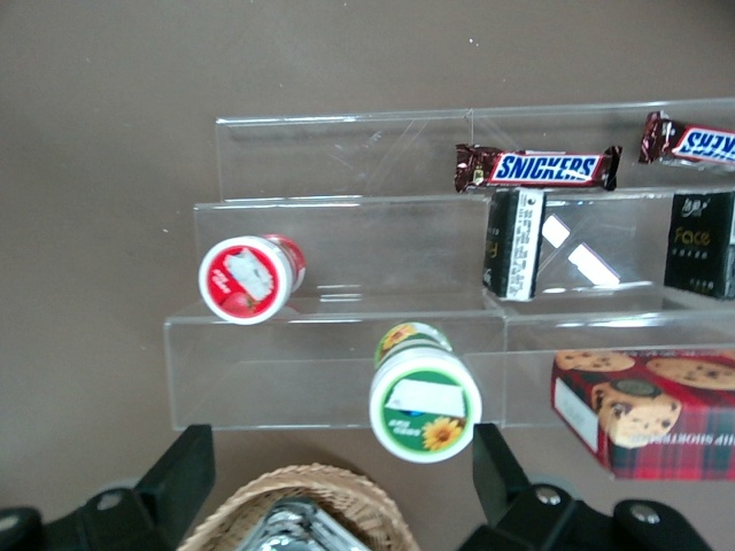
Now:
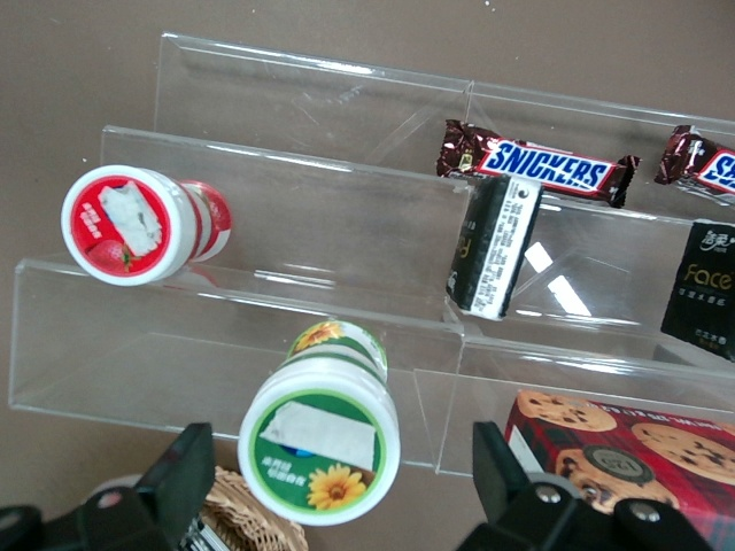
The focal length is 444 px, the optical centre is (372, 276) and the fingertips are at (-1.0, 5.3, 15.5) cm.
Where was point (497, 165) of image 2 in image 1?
[505, 175]
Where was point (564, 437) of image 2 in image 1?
[595, 377]
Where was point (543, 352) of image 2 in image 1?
[571, 319]
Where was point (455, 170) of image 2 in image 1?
[470, 184]
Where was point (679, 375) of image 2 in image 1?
[684, 318]
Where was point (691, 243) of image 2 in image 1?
[675, 211]
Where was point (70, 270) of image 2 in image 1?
[204, 320]
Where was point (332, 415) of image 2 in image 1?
[431, 384]
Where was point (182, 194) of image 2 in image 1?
[279, 249]
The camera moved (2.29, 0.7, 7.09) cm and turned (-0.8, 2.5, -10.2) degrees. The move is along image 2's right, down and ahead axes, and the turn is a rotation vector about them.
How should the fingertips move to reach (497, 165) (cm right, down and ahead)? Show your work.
Same point in image 1: (505, 175)
Lens distortion: small
Corrected for the turn = (505, 175) rotated by (0.8, -2.5, 10.2) degrees = (501, 193)
Disparity in y = 193 - 165 = 28 px
Pixels from centre = 193 - 276 = -83 px
Depth = (focal length * move down - pixels from centre * move ahead) / disparity = (444 * 0.7 - (-83) * 7.09) / 28 = (310.8 - (-588.47)) / 28 = 899.27 / 28 = 32.1 cm
Right of the camera = (x - centre x) * depth / focal length = (497 - 372) * 32.1 / 444 = 9.0 cm
Down from the camera = (y - centre y) * depth / focal length = (165 - 276) * 32.1 / 444 = -8.0 cm
From the fingertips = (right, down, depth) - fingertips = (9.0, -8.0, 32.1) - (-1.0, 5.3, 15.5) = (10.0, -13.3, 16.6) cm
Between the fingers? no
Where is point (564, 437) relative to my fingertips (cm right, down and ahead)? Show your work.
Same point in image 1: (595, 377)
Lens distortion: small
Corrected for the turn = (595, 377) rotated by (0.8, -2.5, 10.2) degrees = (550, 404)
Disparity in y = 404 - 437 = -33 px
Pixels from centre = 404 - 276 = 128 px
Depth = (focal length * move down - pixels from centre * move ahead) / disparity = (444 * 0.7 - 128 * 7.09) / (-33) = (310.8 - 907.52) / (-33) = -596.72 / (-33) = 18.1 cm
Right of the camera: about 7.9 cm
Down from the camera: about 6.7 cm
From the fingertips = (right, down, depth) - fingertips = (7.9, 6.7, 18.1) - (-1.0, 5.3, 15.5) = (8.9, 1.4, 2.6) cm
Between the fingers? no
